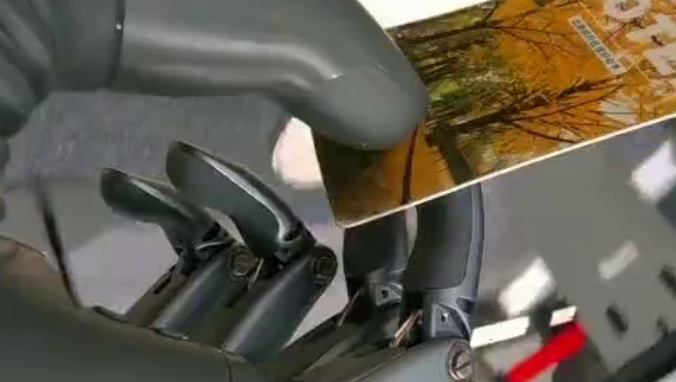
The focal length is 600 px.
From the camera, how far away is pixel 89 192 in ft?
5.033

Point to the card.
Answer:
[533, 78]

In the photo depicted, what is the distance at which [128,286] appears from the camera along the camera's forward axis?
74.59 inches

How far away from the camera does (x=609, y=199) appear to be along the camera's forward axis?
0.956 meters

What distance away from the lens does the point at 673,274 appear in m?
0.851

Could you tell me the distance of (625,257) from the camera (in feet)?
2.981

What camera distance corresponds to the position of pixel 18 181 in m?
1.435
